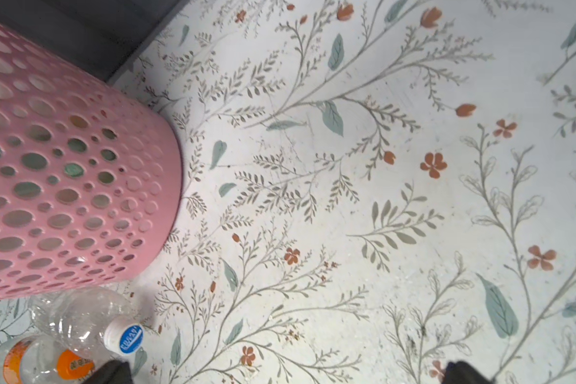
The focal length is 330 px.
Operator: If this photo were printed on thin paper and viewed from the front, which side would the bottle @ (35, 364) be on, left or right?
Robot: Left
Operator: Going to the bottle @ (35, 364) and then back again, does the gripper move leftward first, in the camera's view?
Robot: Yes
